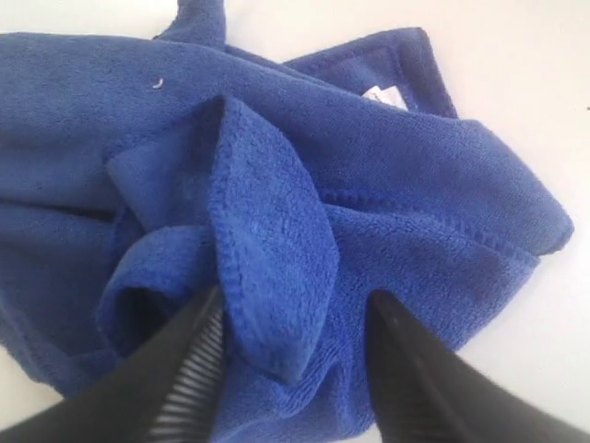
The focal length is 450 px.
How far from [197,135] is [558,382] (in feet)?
0.605

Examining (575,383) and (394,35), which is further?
(394,35)

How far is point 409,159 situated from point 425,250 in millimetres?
39

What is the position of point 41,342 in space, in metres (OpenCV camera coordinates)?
(-0.099, 0.056, 0.181)

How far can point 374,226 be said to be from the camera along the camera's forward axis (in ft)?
0.605

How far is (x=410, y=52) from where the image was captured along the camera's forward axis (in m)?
0.239

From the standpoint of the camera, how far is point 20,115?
0.615ft

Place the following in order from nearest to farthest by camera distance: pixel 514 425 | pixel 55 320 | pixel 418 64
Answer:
pixel 514 425, pixel 55 320, pixel 418 64

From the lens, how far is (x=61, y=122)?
0.187 m

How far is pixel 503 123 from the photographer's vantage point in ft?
0.762

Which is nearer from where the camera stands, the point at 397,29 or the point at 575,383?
the point at 575,383

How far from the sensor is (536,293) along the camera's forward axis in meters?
0.206

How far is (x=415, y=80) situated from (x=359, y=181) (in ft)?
0.249

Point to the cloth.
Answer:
(295, 305)

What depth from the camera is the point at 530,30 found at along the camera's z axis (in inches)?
9.81

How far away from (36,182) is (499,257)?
195 mm

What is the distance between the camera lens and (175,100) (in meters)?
0.188

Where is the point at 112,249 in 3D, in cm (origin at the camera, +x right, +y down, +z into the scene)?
(-7.5, 2.0, 19.0)

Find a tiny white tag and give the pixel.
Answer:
(375, 94)
